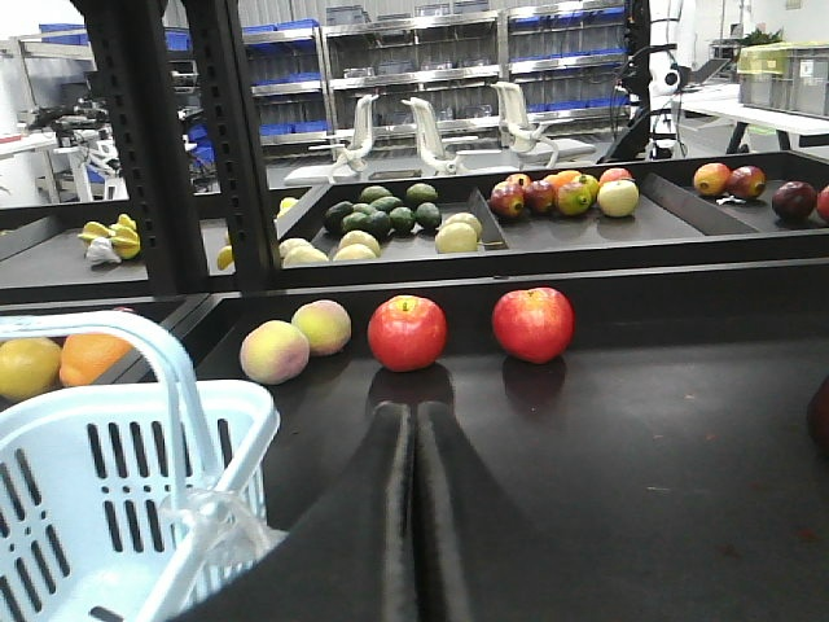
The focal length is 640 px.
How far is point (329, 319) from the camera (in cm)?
84.0
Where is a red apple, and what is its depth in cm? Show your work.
Position in the image: (407, 327)
Edge pixels: (368, 333), (446, 333)
Size in the image = 446 − 368 = 78 px
Physical size ≈ 9.5 cm
Depth = focal length × physical size ÷ size in the image = 640 × 9.5 ÷ 78 = 77.9 cm
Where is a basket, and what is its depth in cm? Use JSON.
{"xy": [101, 463], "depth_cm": 48.7}
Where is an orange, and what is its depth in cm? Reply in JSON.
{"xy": [91, 353], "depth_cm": 77.6}
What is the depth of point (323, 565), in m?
0.068
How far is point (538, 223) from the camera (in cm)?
140.9
